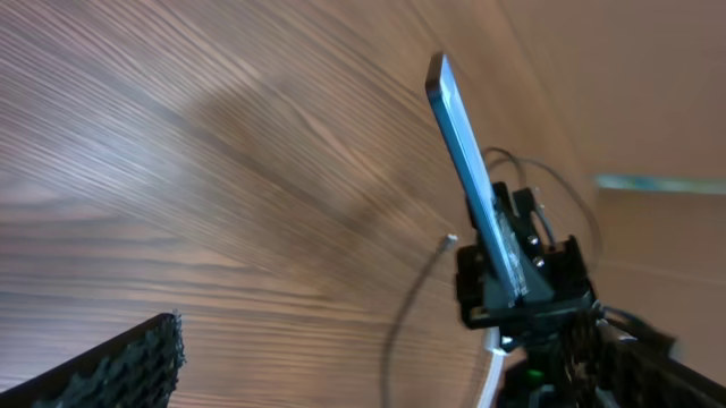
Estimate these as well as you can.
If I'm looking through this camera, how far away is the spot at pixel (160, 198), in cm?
29.4 centimeters.
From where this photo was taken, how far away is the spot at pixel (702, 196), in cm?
87.9 centimeters.
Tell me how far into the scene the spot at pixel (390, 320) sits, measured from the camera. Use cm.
49.3 centimeters.
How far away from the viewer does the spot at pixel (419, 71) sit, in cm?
48.6 centimeters.
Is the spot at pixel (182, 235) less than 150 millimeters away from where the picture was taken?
No.
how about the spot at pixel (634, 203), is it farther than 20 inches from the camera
Yes.
